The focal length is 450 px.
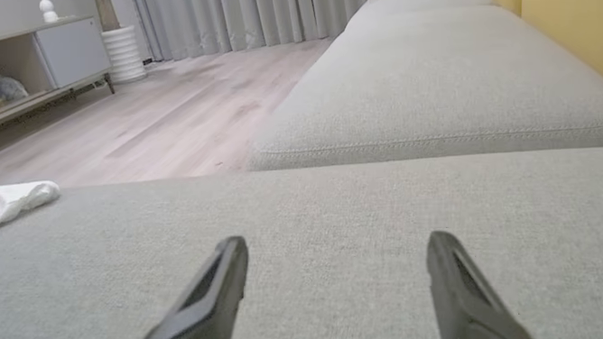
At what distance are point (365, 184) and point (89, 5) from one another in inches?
146.36

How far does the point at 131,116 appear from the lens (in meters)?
2.471

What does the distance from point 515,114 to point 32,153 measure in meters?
2.240

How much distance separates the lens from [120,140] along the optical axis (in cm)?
211.3

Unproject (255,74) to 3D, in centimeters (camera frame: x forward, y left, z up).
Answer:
(294.0, 28.6, 59.9)

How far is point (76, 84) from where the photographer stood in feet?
9.300

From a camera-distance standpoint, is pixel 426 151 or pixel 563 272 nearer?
pixel 563 272

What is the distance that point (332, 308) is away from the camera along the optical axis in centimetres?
24.3

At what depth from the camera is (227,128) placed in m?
1.973

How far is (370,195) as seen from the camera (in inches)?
14.27

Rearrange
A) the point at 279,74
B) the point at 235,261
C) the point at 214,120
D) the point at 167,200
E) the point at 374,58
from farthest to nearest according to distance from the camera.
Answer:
the point at 279,74 > the point at 214,120 > the point at 374,58 > the point at 167,200 > the point at 235,261

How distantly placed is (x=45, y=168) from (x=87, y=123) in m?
0.656

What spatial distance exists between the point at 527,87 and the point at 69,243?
0.591 metres

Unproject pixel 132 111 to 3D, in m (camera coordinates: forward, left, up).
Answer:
(2.592, 0.939, 0.318)

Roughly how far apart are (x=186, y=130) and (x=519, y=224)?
190.7 cm

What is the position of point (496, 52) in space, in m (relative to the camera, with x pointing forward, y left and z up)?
(0.792, -0.345, 0.207)

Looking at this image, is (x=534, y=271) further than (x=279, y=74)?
No

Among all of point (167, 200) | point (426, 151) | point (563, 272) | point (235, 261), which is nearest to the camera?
point (235, 261)

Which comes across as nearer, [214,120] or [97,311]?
[97,311]

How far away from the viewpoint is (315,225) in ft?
1.077

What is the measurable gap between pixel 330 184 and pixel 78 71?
9.444ft

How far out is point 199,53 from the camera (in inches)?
162.20

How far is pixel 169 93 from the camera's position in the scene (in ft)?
9.452
